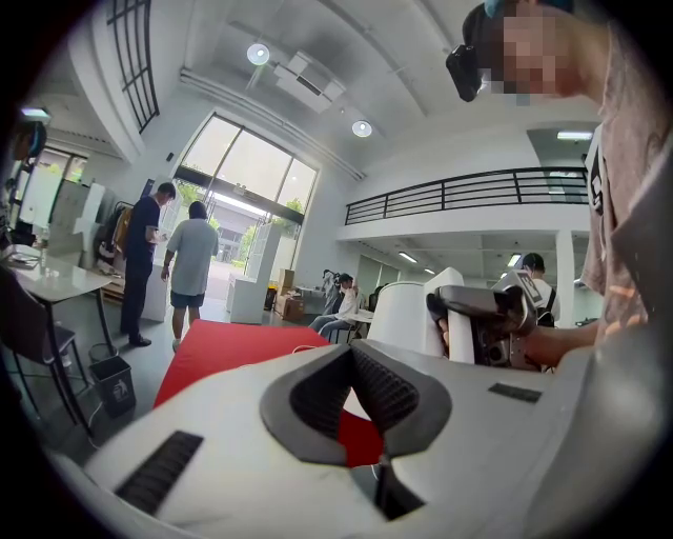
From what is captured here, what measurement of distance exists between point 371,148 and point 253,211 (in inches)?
160.41

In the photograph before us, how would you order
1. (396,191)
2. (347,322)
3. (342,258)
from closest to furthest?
1. (347,322)
2. (396,191)
3. (342,258)

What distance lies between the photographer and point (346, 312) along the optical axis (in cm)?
207.5

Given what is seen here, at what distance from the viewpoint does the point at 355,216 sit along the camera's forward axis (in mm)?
4518

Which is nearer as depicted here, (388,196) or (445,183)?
(445,183)

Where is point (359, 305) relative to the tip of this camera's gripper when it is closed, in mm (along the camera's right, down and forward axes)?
(193, 505, 2027)

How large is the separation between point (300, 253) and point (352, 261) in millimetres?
1848

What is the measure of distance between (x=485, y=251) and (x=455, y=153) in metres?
2.271

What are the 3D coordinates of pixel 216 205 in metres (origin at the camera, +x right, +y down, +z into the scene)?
(-2.865, -1.330, 2.849)

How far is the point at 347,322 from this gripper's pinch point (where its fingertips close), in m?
2.004

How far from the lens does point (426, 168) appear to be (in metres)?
3.086

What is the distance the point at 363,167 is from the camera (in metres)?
4.674

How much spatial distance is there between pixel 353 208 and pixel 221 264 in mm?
3813

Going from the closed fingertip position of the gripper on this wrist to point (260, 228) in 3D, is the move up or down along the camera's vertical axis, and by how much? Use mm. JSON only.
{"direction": "up", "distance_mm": 794}

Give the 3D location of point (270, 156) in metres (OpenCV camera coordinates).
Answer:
(-1.894, -2.802, 3.387)

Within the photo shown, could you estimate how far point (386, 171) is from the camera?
3963mm

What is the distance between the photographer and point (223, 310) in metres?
2.482

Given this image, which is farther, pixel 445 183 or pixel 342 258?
pixel 342 258

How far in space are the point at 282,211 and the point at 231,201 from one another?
1.218m

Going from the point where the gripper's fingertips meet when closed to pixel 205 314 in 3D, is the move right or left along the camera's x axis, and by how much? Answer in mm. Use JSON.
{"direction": "left", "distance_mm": 2281}

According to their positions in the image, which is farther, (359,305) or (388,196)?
(388,196)

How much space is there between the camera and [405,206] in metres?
3.406

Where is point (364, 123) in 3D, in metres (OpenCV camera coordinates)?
(0.456, -3.276, 2.930)

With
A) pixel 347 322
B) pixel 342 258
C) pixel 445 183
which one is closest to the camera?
pixel 347 322

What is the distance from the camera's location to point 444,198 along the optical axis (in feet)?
8.698

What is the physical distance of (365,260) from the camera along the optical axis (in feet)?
18.555

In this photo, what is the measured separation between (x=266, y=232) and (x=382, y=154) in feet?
13.336
